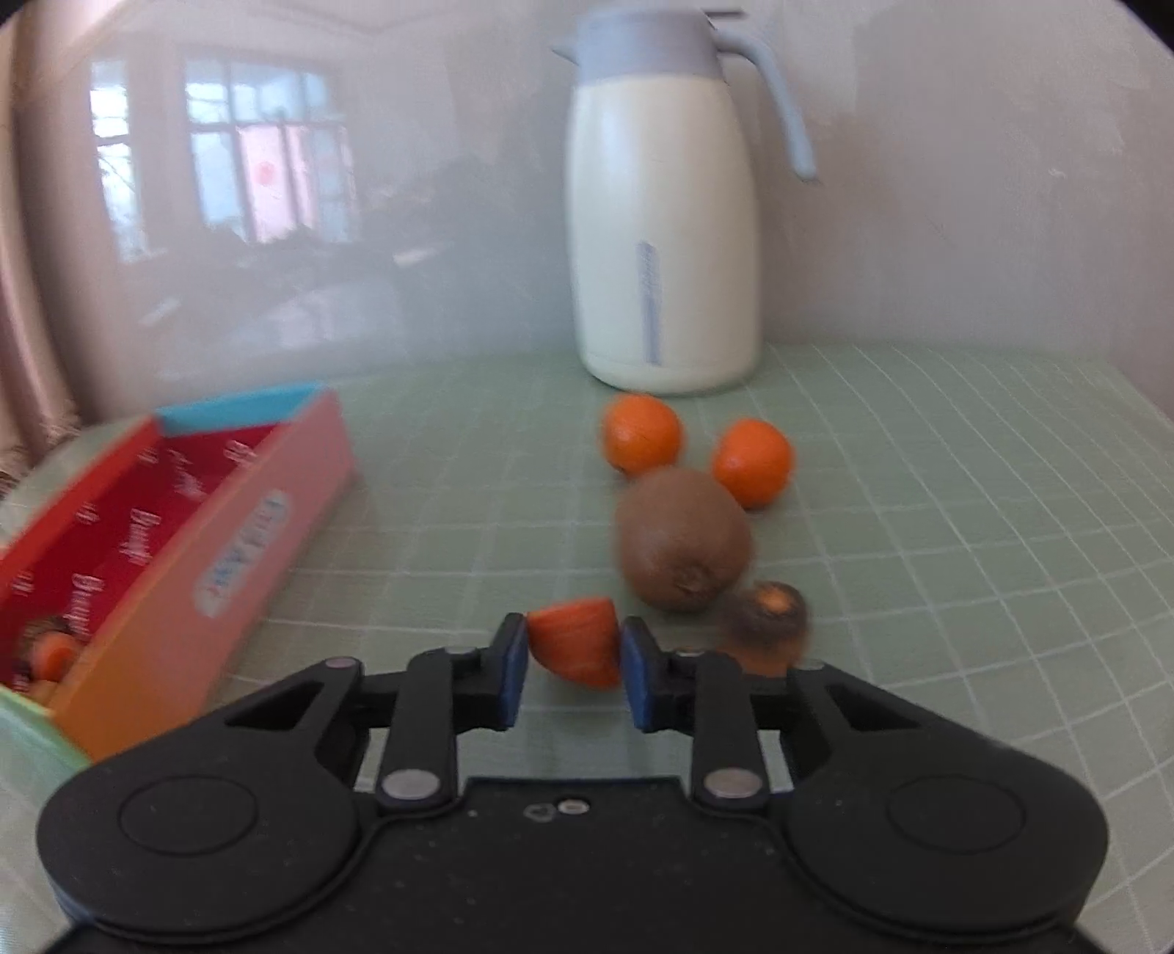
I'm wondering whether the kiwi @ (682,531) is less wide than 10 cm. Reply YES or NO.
YES
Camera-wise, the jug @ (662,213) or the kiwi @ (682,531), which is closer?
The kiwi
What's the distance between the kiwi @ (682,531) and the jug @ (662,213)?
~21.1 cm
